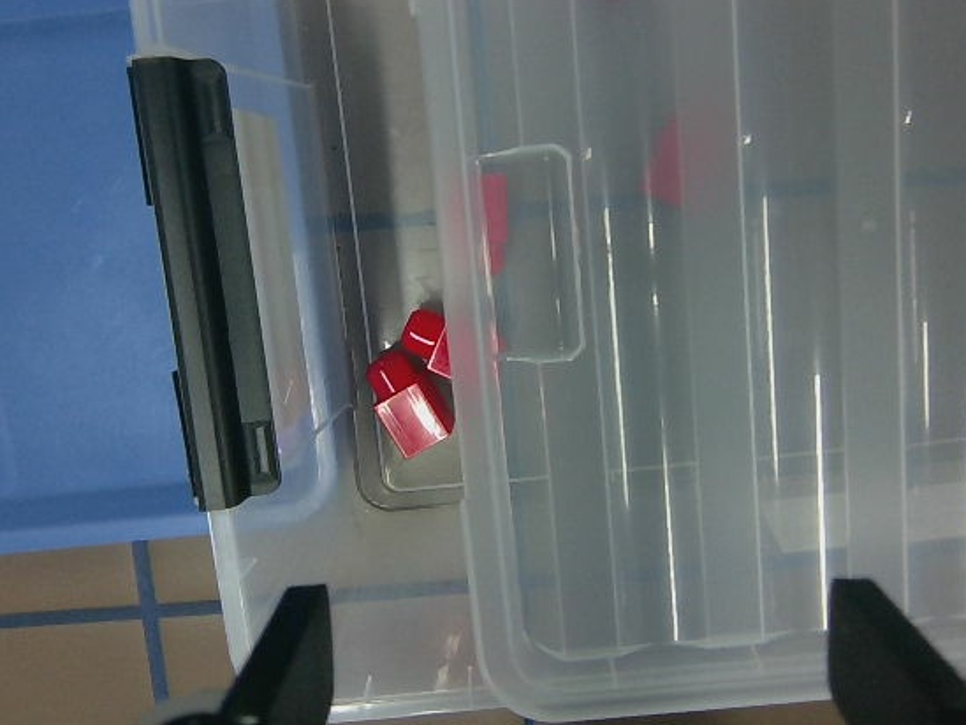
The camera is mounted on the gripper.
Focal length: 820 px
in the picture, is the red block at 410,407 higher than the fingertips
Yes.
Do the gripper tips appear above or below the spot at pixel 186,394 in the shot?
Below.
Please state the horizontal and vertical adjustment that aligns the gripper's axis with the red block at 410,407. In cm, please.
7.3cm left; 3.6cm down.
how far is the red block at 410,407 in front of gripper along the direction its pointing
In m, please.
0.306m.
